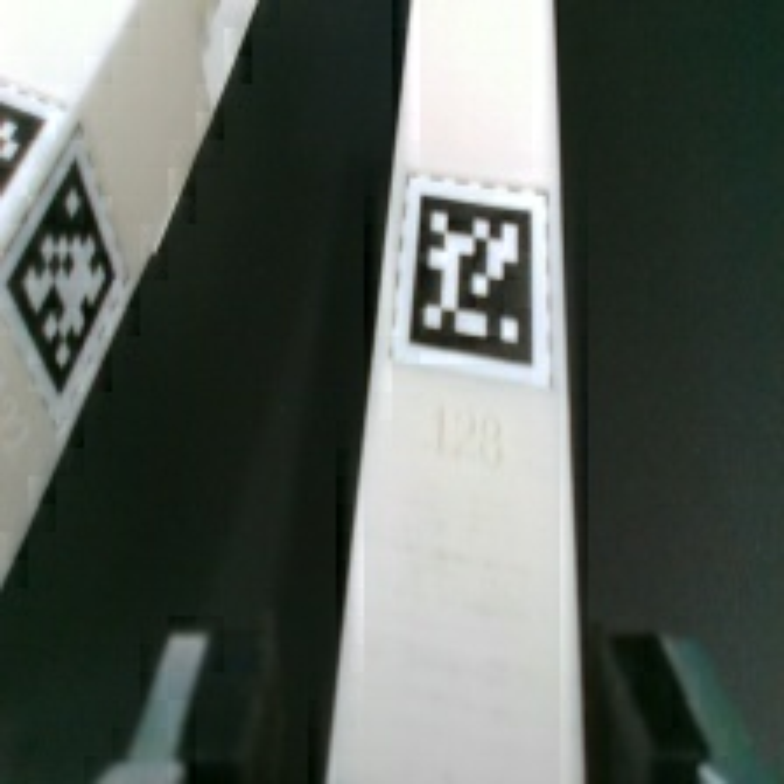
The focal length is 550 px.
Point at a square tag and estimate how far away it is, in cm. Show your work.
Location: (470, 281)
Opposite edges: (399, 273), (548, 286)
Apparent size = sqrt((548 - 399)^2 + (286 - 273)^2) = 150 px
Physical size ≈ 2.5 cm
Depth = focal length * physical size / apparent size = 550 * 2.5 / 150 = 9.2 cm
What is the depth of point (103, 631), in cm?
10.4
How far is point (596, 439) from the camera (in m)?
0.12
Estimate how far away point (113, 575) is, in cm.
10.8
